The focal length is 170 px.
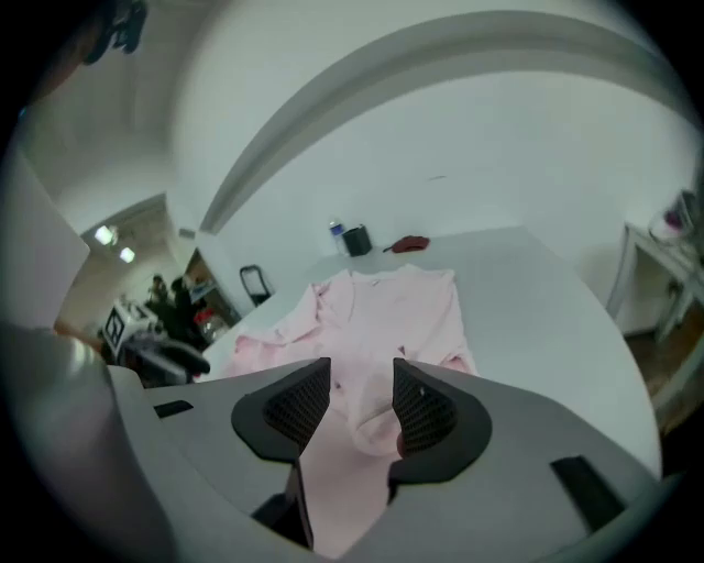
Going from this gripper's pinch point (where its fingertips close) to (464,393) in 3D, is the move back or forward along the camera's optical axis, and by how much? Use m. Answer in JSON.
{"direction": "back", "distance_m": 0.047}

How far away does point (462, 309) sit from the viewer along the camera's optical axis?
10.82 inches

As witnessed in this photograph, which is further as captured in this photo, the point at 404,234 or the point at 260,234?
the point at 260,234

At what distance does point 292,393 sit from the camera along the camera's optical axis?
0.07 metres

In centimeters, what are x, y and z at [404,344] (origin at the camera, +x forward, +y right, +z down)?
(24.6, 7.3, 10.2)

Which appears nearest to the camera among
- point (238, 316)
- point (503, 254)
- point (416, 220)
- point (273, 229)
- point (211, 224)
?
point (503, 254)

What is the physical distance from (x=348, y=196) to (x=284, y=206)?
44.5 centimetres

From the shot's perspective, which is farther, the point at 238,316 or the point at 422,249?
the point at 238,316

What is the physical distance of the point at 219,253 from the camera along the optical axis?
1.66 metres

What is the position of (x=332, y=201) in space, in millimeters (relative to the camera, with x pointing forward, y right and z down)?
(767, -120, -382)

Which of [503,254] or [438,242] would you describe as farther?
[438,242]

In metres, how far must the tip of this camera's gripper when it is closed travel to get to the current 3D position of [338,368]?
0.16

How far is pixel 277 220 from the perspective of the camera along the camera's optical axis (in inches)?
39.18

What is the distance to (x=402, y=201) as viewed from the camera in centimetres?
63.4

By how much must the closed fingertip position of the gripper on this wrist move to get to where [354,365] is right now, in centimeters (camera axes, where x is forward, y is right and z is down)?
(13.3, 0.3, 8.0)

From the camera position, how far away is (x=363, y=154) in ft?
1.93

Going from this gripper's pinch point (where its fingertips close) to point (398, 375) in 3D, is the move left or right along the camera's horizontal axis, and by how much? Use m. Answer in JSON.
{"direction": "right", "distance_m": 0.034}

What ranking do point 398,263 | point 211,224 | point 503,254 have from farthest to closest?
point 211,224
point 398,263
point 503,254

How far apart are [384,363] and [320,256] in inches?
33.65

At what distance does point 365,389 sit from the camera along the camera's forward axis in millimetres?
198

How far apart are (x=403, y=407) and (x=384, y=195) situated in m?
0.71

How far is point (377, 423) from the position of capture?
0.15 m

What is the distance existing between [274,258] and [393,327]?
47.62 inches

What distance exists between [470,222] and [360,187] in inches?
18.76

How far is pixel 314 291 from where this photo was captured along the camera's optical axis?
525mm

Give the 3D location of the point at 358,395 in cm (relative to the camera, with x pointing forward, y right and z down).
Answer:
(19.4, 0.1, 15.3)

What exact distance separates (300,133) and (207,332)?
1.73 meters
